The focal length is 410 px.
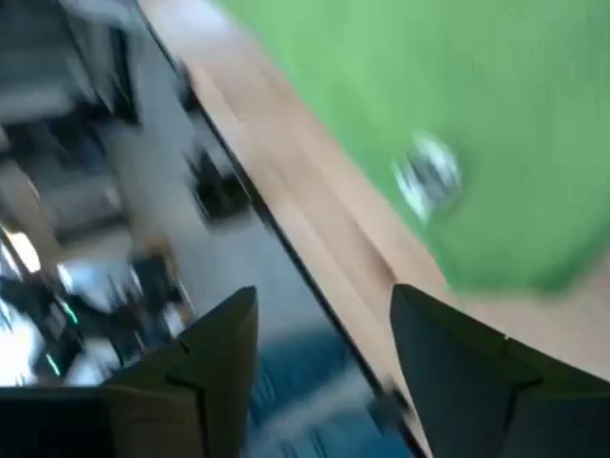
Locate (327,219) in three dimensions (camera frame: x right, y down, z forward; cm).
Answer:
(1.4, -0.6, 27.8)

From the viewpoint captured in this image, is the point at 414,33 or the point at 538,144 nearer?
the point at 538,144

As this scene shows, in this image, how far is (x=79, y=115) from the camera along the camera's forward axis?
70.3 centimetres

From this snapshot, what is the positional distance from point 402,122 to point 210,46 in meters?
0.240

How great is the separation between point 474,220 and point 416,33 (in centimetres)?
7.9

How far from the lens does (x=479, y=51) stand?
0.484 ft

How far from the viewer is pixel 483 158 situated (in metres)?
0.159

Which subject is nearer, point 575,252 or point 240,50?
point 575,252

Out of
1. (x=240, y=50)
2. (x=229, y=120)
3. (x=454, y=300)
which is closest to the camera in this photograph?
(x=454, y=300)

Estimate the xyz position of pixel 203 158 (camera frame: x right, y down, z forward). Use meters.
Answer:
(-0.101, -0.070, 0.403)

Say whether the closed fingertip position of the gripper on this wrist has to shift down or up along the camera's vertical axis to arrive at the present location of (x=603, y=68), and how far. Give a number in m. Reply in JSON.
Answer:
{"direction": "up", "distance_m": 0.064}

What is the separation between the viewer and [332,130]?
24.1 cm

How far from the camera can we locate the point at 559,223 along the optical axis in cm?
14.2

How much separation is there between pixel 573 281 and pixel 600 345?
2.3cm

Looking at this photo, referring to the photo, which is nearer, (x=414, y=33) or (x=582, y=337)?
(x=582, y=337)

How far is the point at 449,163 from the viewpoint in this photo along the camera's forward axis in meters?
0.174

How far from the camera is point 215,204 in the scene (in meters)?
0.355

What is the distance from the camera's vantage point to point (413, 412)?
255 millimetres

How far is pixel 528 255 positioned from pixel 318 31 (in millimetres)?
154

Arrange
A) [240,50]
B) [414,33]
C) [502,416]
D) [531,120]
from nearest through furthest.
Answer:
[502,416]
[531,120]
[414,33]
[240,50]

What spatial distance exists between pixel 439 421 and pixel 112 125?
31.50 inches

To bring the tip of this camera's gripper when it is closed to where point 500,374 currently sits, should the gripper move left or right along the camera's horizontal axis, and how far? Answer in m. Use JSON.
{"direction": "right", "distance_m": 0.025}

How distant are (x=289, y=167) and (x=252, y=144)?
6.5 centimetres

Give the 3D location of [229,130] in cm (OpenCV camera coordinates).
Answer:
(-7.2, -9.3, 38.6)

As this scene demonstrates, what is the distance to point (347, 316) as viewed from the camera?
29.4 cm

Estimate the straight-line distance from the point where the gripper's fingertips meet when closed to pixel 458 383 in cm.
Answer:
4.3

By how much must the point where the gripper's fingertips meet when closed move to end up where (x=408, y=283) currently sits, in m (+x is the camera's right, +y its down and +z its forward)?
(0.051, 0.010, 0.114)
